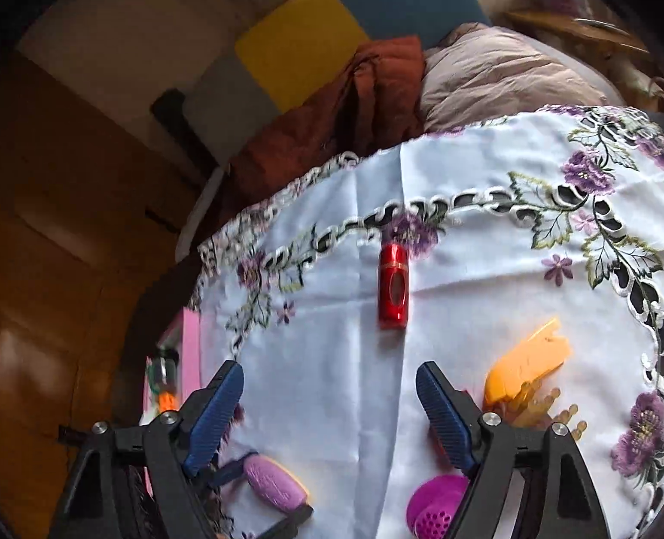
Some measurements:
How far does the camera sit from the red capsule located at (393, 286) (inches)? Answer: 8.2
Which one's nearer, the point at (345, 127) or the point at (300, 213)? Answer: point at (300, 213)
Hey, which is nearer the camera, the point at (359, 91) or the point at (330, 281)? Answer: point at (330, 281)
distance from camera to the point at (332, 446) (inches)? Answer: 7.0
Judging by depth only, is the point at (184, 362) nearer to the viewer than the point at (398, 307)? Answer: no
I want to know how far the point at (359, 91) is from the point at (332, 446). Measure in inches. Answer: 22.4
